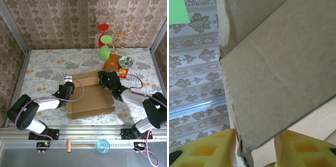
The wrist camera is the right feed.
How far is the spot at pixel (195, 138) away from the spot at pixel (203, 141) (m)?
0.747 m.
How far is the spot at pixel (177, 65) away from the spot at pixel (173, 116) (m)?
0.371 m.
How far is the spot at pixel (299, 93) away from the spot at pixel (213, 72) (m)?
0.617 m.
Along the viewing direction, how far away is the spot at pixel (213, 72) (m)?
0.642 m.
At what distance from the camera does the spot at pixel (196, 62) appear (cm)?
55.7 cm.
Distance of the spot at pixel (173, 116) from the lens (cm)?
76.1 cm.
